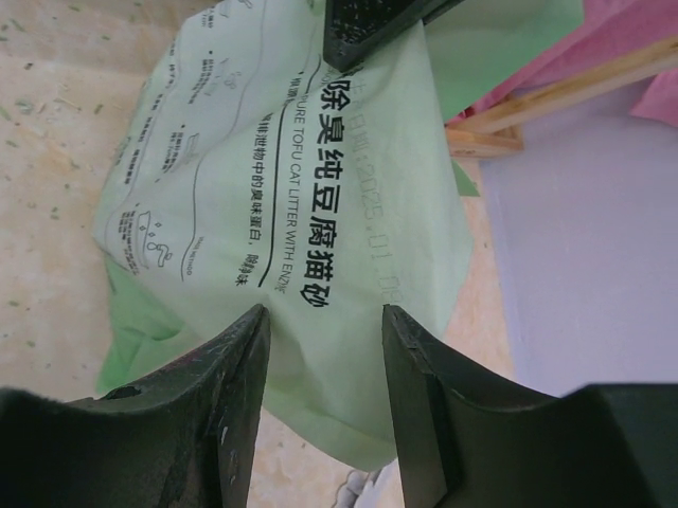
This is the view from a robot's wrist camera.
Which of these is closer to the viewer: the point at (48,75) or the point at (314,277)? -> the point at (314,277)
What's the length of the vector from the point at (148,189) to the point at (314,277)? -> 90 millimeters
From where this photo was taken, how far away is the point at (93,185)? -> 281 millimeters
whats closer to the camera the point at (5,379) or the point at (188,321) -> the point at (188,321)
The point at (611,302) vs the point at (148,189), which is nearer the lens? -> the point at (148,189)
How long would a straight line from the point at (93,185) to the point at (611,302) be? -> 587 millimeters
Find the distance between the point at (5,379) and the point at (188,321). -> 153 millimeters
